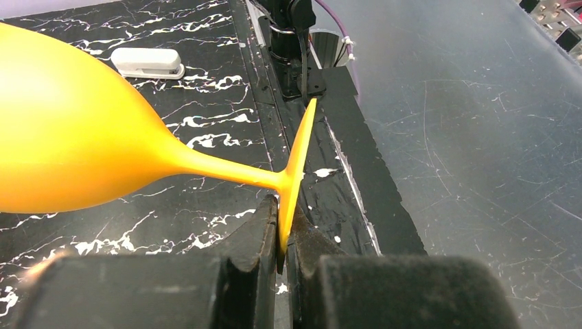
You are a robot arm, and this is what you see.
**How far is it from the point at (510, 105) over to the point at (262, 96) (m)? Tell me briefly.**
Best guess: 0.380 m.

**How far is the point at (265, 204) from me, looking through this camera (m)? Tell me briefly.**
Depth: 0.129 m.

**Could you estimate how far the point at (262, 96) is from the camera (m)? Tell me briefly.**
It's about 0.459 m away.

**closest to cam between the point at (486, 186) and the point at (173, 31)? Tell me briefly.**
The point at (486, 186), I think.

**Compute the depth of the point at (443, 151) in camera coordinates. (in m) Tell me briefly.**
That's 0.410 m.

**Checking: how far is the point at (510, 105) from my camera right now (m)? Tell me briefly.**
Estimated at 0.449 m.

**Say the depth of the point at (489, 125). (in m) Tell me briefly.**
Depth: 0.432 m.

